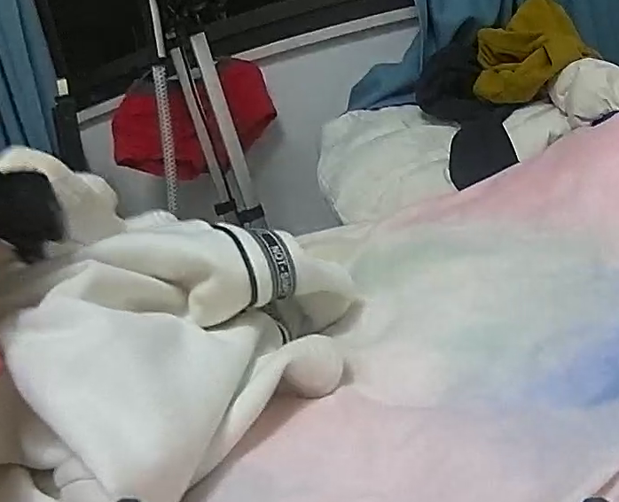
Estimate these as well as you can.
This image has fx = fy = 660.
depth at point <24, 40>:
163.8 cm
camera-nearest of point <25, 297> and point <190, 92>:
point <25, 297>
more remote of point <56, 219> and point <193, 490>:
point <56, 219>
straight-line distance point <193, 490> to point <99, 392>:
7.0 cm
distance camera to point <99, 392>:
30.7 cm
